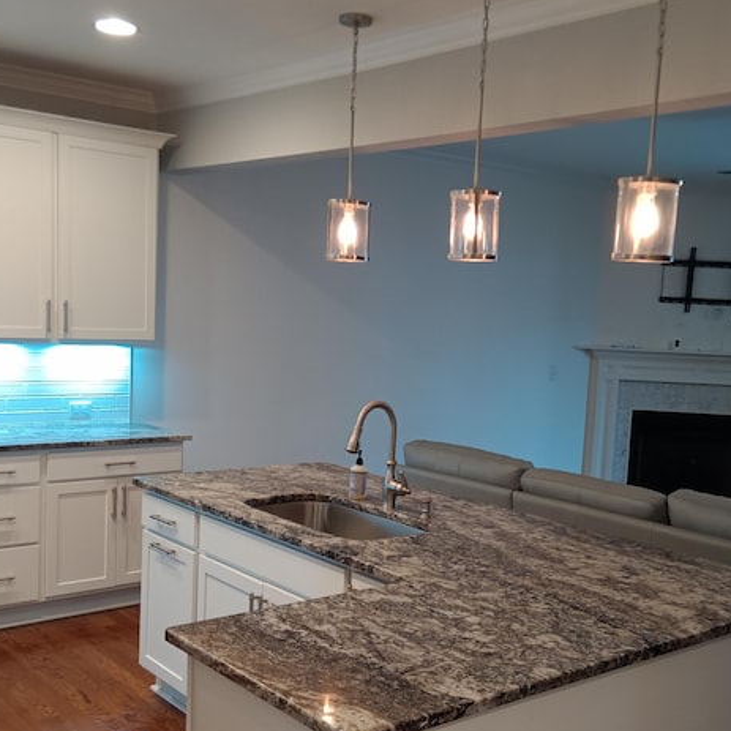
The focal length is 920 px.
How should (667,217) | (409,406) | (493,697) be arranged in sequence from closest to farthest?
1. (493,697)
2. (667,217)
3. (409,406)

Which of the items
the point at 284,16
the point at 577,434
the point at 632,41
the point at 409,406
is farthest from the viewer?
the point at 577,434

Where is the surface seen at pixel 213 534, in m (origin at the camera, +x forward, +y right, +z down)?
(3.15, -0.52, 0.58)

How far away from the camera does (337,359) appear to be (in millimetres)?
6027

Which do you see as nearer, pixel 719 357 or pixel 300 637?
pixel 300 637

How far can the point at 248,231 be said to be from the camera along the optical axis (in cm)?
554

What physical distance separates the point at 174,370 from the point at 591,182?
3896 millimetres

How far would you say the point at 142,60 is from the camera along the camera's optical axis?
14.2 ft

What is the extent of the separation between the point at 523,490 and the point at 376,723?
270cm

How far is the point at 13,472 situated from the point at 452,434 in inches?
133

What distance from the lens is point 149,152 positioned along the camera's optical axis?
4828 millimetres

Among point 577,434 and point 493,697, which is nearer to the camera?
point 493,697

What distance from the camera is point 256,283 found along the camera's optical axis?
5.59m

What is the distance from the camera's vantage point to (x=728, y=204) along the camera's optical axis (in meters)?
7.35

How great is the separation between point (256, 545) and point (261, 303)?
2881 millimetres

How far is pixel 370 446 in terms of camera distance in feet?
20.2

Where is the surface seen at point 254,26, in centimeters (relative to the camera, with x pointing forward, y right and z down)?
(365, -43, -132)

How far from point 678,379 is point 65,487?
507 centimetres

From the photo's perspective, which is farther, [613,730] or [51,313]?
[51,313]

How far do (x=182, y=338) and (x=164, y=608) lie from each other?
219cm

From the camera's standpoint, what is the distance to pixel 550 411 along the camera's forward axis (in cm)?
738

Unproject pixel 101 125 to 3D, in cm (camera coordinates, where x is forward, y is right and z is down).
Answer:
(465, -131, -119)

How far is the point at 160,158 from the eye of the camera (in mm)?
5171
